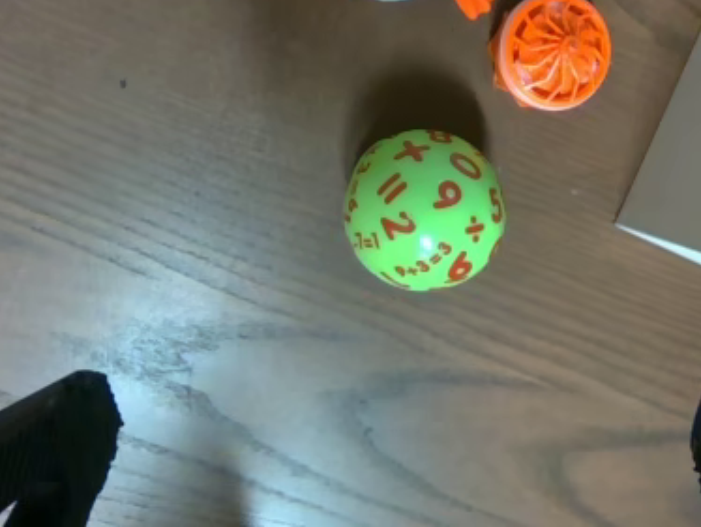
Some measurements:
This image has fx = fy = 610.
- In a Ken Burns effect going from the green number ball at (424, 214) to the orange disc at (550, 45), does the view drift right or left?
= right
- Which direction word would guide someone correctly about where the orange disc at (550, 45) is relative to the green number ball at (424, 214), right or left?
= right
